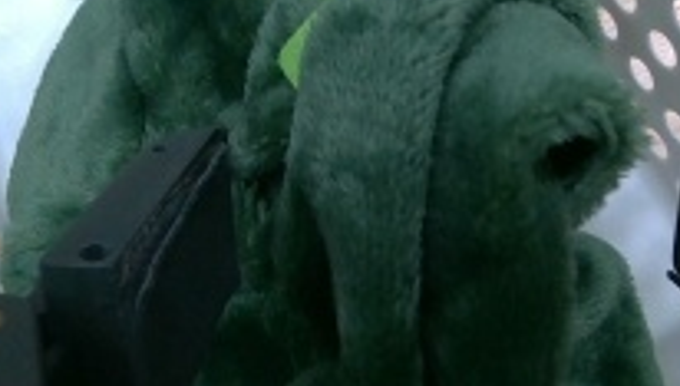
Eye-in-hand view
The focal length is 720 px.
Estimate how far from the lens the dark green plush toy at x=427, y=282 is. 9 centimetres
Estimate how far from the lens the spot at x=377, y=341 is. 9 centimetres
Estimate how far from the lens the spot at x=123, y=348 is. 7 centimetres
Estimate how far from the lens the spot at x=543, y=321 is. 9 centimetres
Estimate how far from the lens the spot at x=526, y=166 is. 9 centimetres
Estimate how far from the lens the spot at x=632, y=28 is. 15 centimetres
